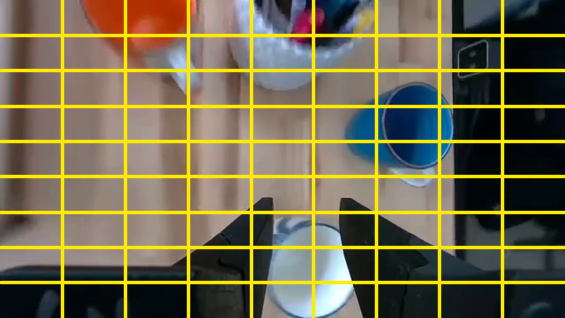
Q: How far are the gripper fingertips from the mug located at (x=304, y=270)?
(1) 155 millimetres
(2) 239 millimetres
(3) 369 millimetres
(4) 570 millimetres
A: (1)
